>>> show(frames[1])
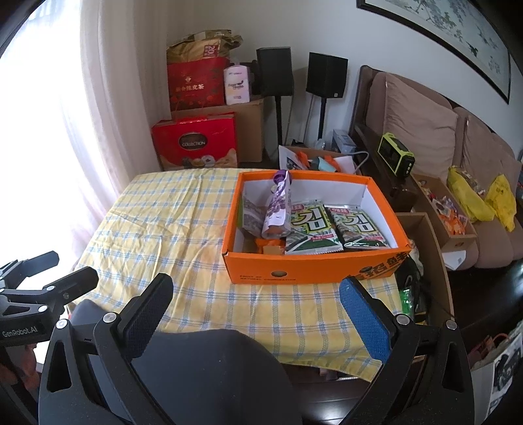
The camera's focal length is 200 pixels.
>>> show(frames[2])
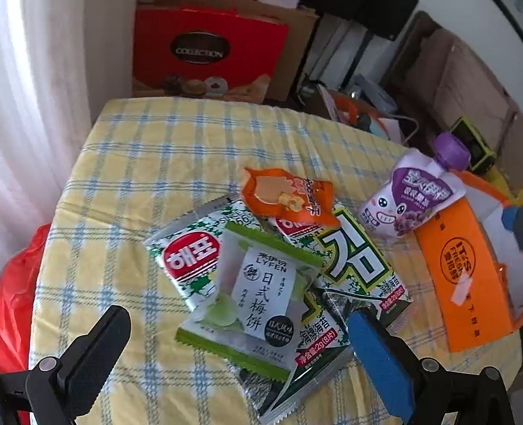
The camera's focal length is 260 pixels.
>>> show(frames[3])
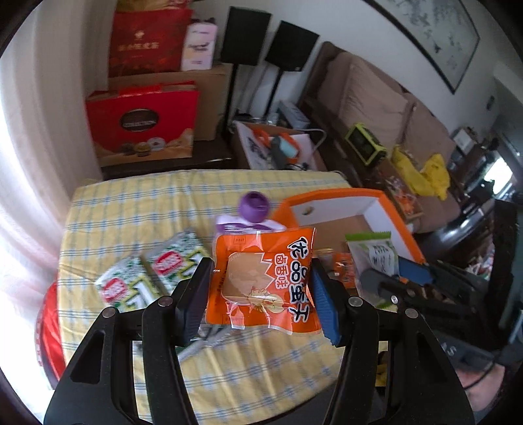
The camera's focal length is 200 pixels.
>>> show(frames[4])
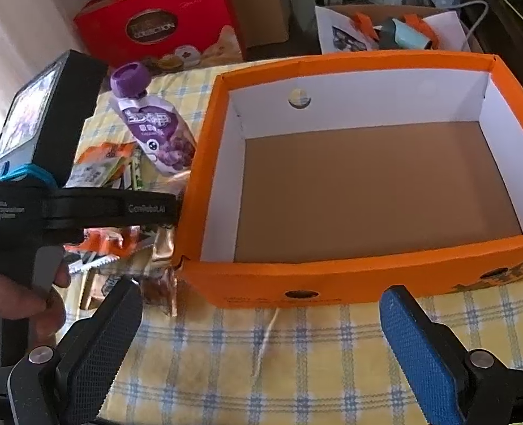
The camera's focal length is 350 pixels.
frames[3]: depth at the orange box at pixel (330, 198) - 31.7 centimetres
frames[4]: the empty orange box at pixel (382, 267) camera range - 15.9 centimetres
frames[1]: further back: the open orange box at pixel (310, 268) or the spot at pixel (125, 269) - the spot at pixel (125, 269)
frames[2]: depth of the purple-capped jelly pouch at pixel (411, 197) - 19.4 centimetres
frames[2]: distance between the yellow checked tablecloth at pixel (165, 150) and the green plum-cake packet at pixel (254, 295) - 15.3 centimetres
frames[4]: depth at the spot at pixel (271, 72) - 27.3 centimetres
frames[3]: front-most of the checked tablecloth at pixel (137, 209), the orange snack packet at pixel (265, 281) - the orange snack packet
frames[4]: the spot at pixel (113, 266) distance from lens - 28.0 centimetres
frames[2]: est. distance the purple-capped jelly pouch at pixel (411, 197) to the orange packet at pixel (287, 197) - 10.6 centimetres
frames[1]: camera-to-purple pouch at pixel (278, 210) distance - 27.4 centimetres
